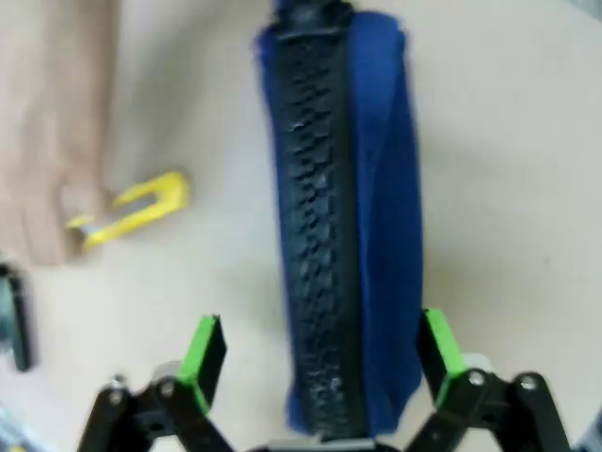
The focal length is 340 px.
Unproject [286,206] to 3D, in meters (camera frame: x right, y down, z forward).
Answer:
(-0.004, -0.006, 0.108)

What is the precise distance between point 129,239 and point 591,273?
0.329 m

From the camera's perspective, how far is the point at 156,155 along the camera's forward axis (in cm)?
21.5

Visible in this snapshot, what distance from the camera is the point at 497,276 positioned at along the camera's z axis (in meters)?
0.188

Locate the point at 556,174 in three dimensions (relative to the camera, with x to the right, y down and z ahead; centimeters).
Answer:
(16.0, -3.3, 17.3)

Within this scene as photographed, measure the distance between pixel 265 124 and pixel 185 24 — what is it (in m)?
0.097

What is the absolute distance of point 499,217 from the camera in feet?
0.604

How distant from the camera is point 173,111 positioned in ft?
0.686

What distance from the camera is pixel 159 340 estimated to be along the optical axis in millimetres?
237

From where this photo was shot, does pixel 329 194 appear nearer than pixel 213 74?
Yes

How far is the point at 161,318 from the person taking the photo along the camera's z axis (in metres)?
0.233

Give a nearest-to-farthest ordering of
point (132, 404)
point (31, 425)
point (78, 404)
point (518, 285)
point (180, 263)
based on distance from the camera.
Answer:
point (132, 404)
point (518, 285)
point (180, 263)
point (78, 404)
point (31, 425)

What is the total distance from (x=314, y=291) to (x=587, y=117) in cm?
21.5

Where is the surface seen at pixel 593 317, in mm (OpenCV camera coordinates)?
(212, 65, 177)

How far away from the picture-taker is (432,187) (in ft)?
0.620

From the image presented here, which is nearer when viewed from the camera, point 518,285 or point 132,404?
point 132,404

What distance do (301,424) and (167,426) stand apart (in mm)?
71

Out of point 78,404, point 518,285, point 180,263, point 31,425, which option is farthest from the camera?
point 31,425

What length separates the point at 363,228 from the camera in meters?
0.107

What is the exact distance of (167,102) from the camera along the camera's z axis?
0.685ft

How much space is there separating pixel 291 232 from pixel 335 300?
26 mm

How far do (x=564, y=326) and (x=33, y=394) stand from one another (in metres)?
0.544

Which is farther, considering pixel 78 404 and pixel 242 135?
pixel 78 404
